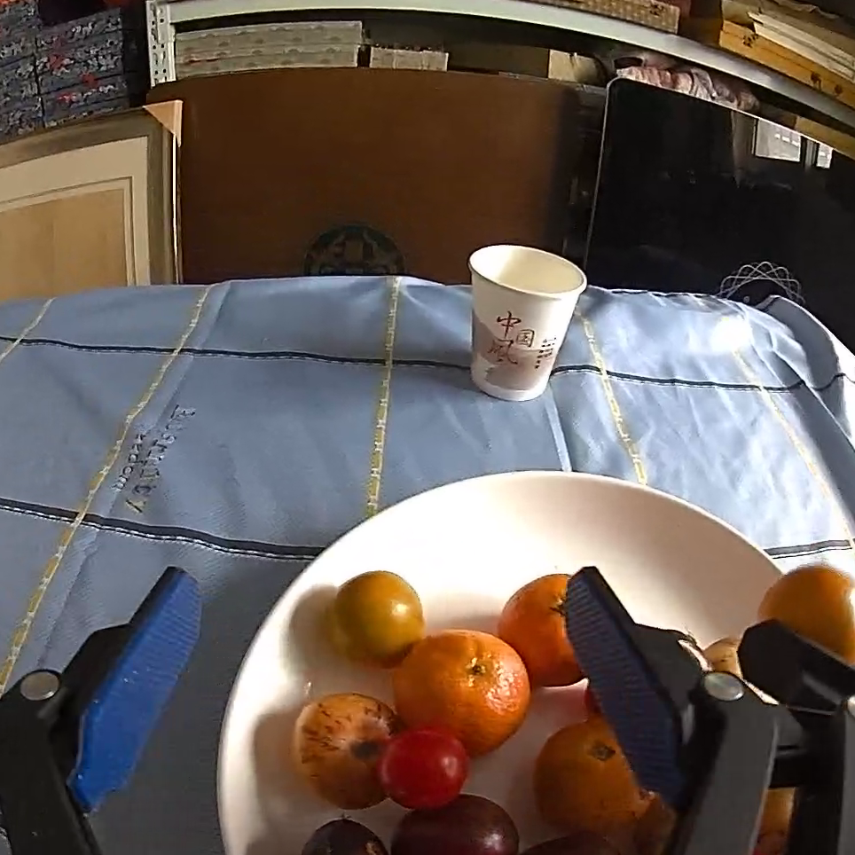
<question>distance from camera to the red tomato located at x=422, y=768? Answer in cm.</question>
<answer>13.5</answer>
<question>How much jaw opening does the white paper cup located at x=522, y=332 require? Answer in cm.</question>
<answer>6.1</answer>
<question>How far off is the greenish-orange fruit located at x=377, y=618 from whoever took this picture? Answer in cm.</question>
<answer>18.7</answer>
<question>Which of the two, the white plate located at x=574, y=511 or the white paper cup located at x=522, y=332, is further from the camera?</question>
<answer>white paper cup</answer>
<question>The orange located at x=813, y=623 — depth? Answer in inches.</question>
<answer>4.1</answer>
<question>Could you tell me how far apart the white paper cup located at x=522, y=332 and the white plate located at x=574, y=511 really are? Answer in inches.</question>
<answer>4.7</answer>
